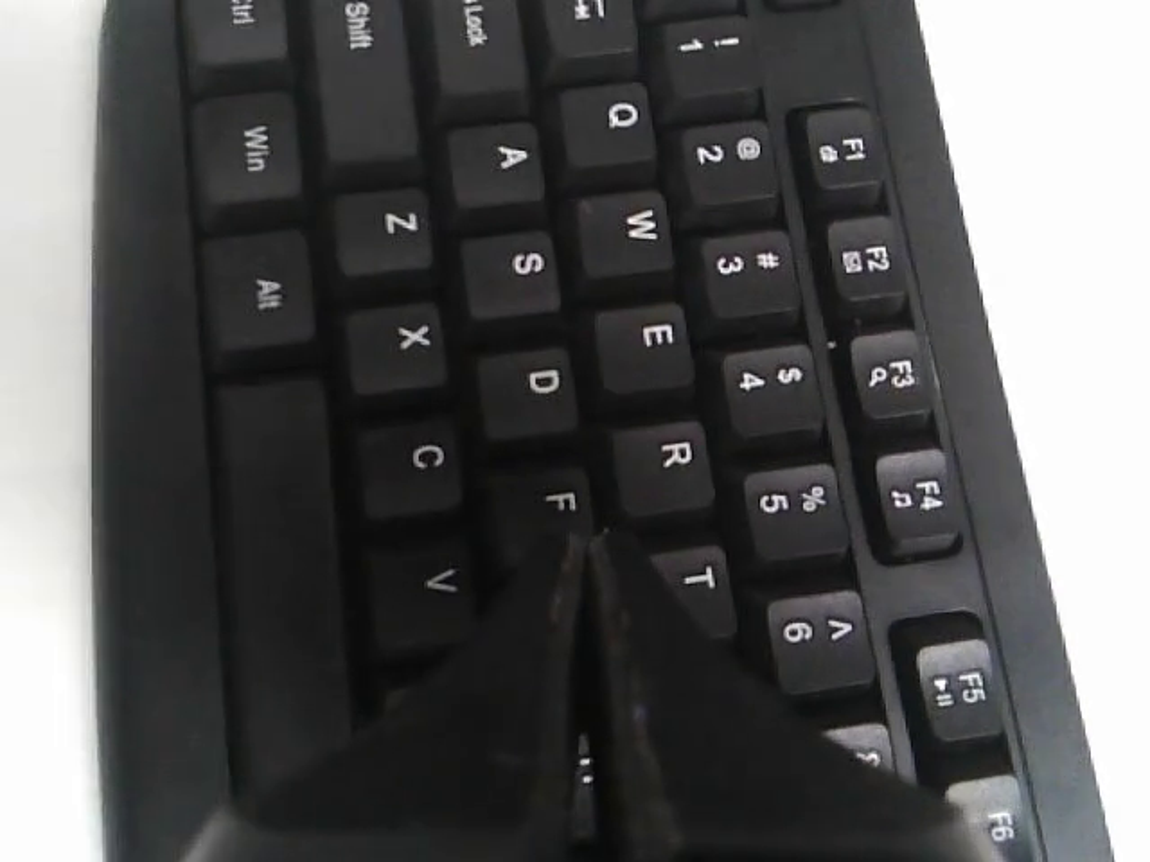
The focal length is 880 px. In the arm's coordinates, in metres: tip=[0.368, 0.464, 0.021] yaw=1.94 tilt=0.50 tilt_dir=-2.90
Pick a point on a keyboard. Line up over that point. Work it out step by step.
Keyboard: at (469, 279)
Where the gripper would land: (577, 633)
Error right in the picture ≈ -0.018 m
Error up in the picture ≈ 0.054 m
Picture right, in the arm's axes = (cos(yaw), sin(yaw)) = (cos(1.94), sin(1.94)) = (-0.361, 0.933)
Picture up, in the arm's axes = (-sin(yaw), cos(yaw)) = (-0.933, -0.361)
Move = error right × picture right + error up × picture up = -0.018 × (-0.361, 0.933) + 0.054 × (-0.933, -0.361) = (-0.044, -0.036) m
Goal = tip + move = (0.368, 0.464) + (-0.044, -0.036) = (0.324, 0.428) m
Distance to move = √((-0.044)² + (-0.036)²) = 0.057 m
Already lined up (within 0.02 m)? 0.057 ≥ 0.02, so no
